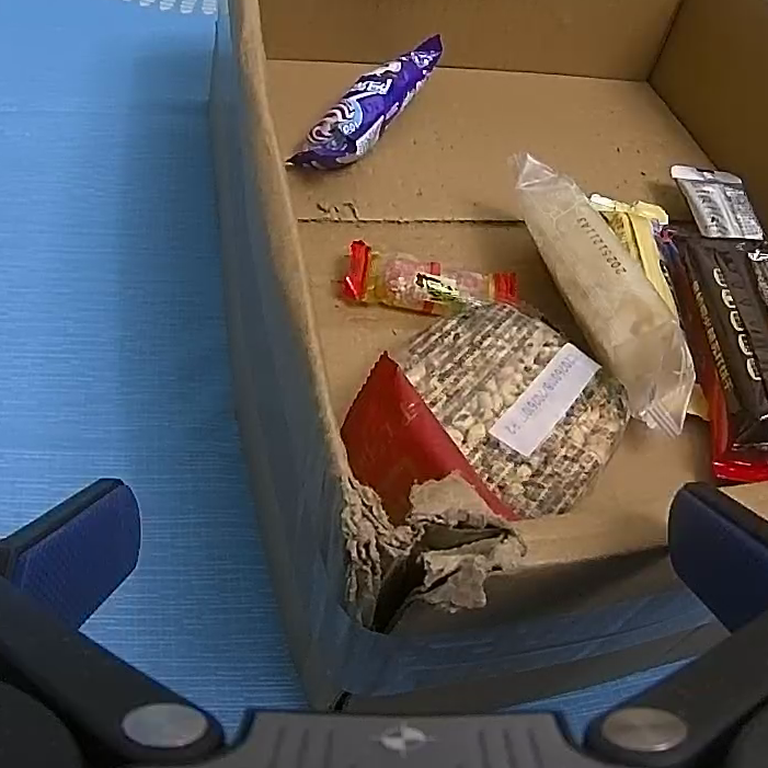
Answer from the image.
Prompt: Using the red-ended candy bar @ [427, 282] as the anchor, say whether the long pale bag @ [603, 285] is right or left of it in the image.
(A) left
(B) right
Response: (B) right

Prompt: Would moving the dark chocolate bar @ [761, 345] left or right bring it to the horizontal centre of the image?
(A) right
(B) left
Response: (B) left

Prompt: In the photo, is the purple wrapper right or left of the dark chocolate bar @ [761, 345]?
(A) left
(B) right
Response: (A) left

